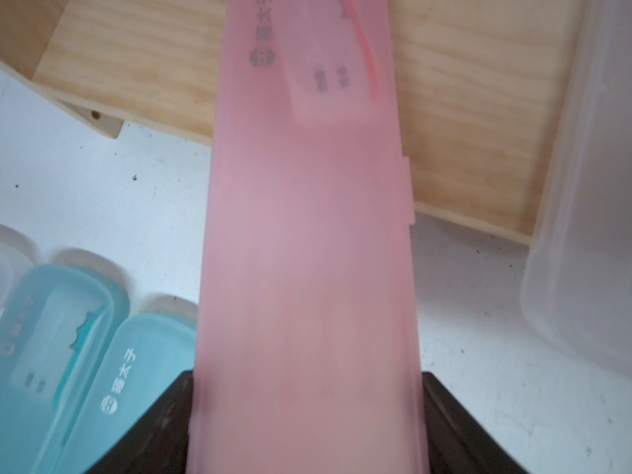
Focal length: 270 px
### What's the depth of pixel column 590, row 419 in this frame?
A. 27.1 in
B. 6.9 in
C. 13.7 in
B.

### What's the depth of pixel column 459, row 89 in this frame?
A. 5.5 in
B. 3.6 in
A.

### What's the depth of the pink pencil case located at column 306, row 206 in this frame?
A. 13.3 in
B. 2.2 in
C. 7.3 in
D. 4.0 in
D.

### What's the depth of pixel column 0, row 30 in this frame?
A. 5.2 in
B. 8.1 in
A.

